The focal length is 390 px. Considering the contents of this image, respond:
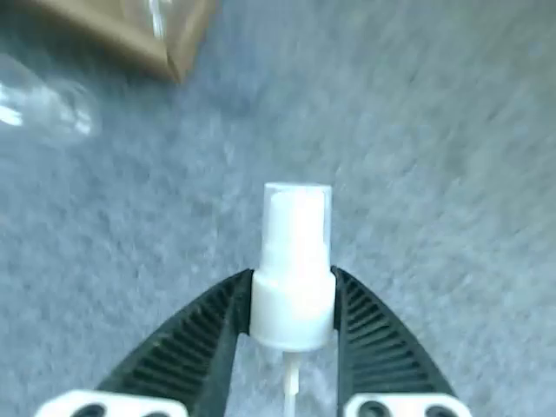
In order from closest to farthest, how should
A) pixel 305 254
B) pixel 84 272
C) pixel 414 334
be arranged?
pixel 305 254 → pixel 84 272 → pixel 414 334

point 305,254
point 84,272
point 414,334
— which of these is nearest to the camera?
point 305,254

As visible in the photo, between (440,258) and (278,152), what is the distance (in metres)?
0.135

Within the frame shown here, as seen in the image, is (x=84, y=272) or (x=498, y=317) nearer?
(x=84, y=272)

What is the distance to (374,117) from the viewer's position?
0.270m

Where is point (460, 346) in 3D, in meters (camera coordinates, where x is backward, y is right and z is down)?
(-0.274, 0.121, 0.096)

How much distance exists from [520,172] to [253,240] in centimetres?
19.8

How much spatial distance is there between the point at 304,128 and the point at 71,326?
19.4 centimetres

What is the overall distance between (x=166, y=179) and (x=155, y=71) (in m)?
0.067

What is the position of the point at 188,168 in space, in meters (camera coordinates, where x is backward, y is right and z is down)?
(-0.255, -0.064, -0.027)

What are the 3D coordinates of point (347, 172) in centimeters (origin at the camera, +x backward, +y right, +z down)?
(-26.8, 4.1, -2.5)

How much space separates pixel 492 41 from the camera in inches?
11.04

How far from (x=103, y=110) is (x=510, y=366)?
1.067ft

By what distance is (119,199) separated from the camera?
249 millimetres

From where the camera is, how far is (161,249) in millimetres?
252

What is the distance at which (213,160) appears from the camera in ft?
0.843

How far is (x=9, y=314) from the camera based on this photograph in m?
0.237

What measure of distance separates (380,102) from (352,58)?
35mm

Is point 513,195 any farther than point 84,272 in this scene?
Yes

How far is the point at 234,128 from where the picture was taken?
0.259 meters

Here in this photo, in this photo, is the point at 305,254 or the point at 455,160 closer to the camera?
the point at 305,254

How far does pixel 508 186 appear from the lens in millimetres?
282

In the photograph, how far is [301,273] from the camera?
115 mm
